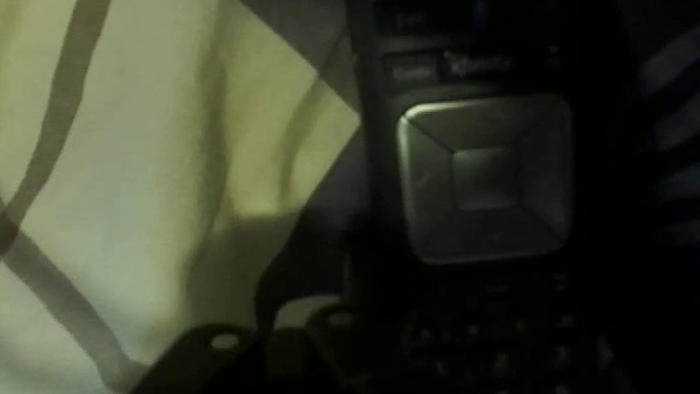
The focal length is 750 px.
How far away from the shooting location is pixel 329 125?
15.4 centimetres

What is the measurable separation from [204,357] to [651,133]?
3.61 inches

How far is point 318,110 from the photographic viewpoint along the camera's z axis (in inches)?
6.03

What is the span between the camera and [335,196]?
0.524ft

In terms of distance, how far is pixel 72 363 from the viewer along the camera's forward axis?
166 millimetres

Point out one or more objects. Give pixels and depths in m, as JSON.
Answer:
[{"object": "remote", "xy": [483, 180], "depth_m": 0.144}]

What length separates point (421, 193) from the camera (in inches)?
5.71

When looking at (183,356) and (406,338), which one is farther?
(406,338)

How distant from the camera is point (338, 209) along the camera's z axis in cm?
16.1

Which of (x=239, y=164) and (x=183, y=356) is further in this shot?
(x=239, y=164)

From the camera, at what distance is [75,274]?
0.17 metres

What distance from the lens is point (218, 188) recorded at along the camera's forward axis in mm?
159

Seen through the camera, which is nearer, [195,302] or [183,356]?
[183,356]

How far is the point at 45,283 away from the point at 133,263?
0.02 m

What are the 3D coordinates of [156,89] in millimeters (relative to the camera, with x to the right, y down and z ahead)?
(-39, -22, 152)

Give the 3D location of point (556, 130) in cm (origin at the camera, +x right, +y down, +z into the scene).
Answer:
(3.9, -1.2, 14.0)

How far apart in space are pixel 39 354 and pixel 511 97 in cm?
11.6

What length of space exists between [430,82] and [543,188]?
0.03m
